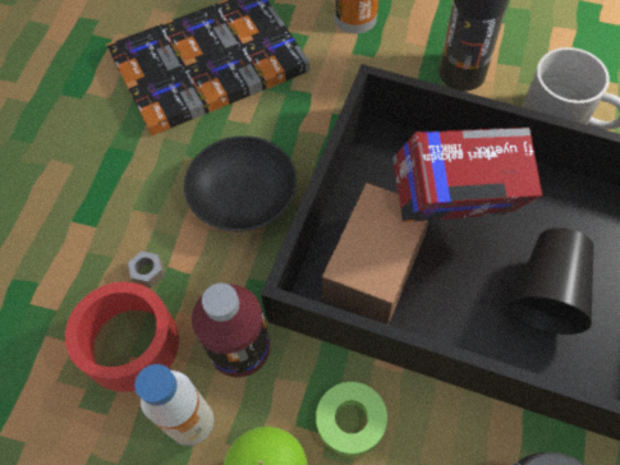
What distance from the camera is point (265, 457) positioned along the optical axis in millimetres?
553

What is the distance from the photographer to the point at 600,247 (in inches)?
27.90

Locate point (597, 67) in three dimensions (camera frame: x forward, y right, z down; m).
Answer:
(0.743, 0.328, -0.188)

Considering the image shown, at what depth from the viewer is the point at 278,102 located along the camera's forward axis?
2.694 ft

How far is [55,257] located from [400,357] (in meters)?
0.390

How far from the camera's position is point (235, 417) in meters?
0.639

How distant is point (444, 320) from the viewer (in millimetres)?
675

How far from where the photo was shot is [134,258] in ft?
2.317

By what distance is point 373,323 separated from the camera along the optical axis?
0.601 meters

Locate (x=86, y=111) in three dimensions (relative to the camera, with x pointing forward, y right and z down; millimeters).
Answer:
(824, -274, -147)

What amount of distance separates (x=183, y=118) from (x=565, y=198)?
1.505 feet

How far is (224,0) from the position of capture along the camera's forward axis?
0.882 meters

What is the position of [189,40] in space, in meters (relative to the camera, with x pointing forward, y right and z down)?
(0.850, -0.152, -0.243)

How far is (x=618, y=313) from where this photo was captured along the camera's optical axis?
0.672 m

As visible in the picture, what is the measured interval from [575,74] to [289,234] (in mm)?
406
